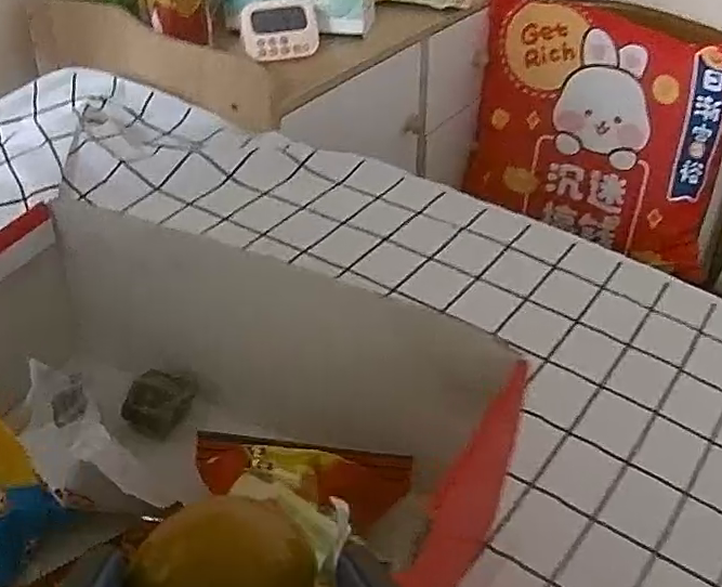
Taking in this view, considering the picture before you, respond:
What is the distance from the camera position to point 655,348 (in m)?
0.495

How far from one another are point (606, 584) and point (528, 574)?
3.9 centimetres

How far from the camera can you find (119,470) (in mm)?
345

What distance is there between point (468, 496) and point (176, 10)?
23.75 inches

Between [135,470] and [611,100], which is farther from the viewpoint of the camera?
[611,100]

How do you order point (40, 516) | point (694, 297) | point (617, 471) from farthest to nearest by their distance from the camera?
point (694, 297)
point (617, 471)
point (40, 516)

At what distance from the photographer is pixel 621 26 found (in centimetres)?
96.5

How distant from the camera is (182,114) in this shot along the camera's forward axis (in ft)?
2.370

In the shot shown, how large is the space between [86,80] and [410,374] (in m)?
0.482

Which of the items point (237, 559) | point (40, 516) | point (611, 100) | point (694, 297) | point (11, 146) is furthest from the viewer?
point (611, 100)

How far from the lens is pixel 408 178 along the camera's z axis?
25.66 inches

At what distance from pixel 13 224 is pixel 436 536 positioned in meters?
0.279

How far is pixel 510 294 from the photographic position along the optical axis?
21.08 inches

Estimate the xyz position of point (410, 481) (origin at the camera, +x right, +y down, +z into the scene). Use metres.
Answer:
(0.026, 0.091, 0.389)

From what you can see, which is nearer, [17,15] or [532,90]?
[17,15]

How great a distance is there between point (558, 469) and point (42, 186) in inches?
17.10

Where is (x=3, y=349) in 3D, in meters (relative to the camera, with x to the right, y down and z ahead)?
(-0.195, 0.028, 0.412)

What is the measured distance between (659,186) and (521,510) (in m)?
0.715

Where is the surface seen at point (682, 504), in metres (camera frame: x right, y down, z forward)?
(0.174, 0.106, 0.395)

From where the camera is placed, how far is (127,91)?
0.705 metres

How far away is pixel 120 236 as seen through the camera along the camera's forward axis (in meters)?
0.411

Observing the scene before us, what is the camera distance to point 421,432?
14.65 inches
